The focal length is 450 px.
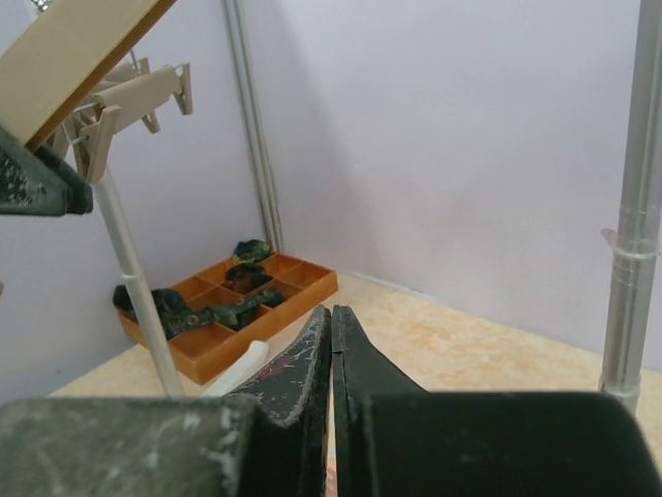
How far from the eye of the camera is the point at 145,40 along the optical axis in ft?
2.623

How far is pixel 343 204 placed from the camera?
939 mm

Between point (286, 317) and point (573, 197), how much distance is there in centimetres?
52.1

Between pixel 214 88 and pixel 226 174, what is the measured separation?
0.584ft

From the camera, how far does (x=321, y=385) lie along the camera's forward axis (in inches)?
3.32

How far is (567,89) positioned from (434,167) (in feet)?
0.777

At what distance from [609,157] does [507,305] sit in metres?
0.298

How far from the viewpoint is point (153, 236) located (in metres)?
0.892

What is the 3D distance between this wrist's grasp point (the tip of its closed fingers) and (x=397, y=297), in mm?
765

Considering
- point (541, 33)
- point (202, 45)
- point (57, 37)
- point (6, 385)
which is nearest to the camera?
point (57, 37)

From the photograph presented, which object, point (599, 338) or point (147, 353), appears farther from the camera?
point (147, 353)

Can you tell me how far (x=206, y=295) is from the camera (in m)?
0.902

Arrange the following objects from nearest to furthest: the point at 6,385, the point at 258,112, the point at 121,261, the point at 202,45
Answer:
the point at 121,261 → the point at 6,385 → the point at 202,45 → the point at 258,112

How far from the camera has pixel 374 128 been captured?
0.814 m

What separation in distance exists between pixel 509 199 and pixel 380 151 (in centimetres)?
25.3

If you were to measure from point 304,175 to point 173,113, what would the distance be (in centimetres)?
28.9

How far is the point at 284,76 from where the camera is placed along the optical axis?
909 mm

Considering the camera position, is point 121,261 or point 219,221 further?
point 219,221

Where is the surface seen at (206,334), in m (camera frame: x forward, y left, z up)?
(0.801, 0.221, -0.153)

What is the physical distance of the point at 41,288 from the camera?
0.757m

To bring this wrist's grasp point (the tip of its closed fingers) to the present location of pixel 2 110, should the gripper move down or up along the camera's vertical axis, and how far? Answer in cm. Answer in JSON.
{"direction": "up", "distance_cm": 7.3}

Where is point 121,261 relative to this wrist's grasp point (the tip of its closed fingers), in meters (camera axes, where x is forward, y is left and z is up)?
(0.367, 0.240, 0.007)

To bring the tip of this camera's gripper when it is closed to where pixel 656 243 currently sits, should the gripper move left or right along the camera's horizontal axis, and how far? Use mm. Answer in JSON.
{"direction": "right", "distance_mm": 182}

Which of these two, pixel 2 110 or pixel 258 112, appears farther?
pixel 258 112

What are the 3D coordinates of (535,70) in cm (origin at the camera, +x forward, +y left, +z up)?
(60.0, -28.0, 24.3)

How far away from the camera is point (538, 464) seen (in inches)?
1.20

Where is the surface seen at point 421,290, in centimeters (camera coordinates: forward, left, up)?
(88.9, -18.1, -8.3)
